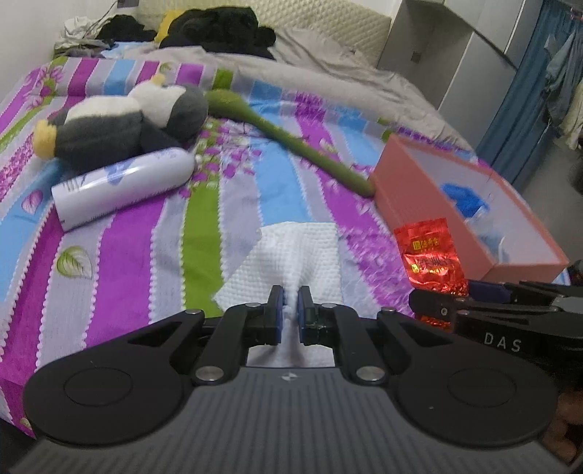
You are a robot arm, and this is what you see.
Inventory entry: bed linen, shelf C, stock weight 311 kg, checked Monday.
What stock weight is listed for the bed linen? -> 311 kg
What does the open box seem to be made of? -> Cardboard
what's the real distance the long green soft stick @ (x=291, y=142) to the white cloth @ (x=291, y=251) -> My estimate is 38.7 cm.
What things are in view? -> A bed with a colourful bedspread, a plush toy, a white cylinder, a long green stick, a white cloth-like piece, an open box, dark clothing and black grippers.
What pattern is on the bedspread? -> Colourful stripes with small leaves or flowers
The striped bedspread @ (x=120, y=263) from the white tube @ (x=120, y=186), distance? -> About 10.4 cm apart.
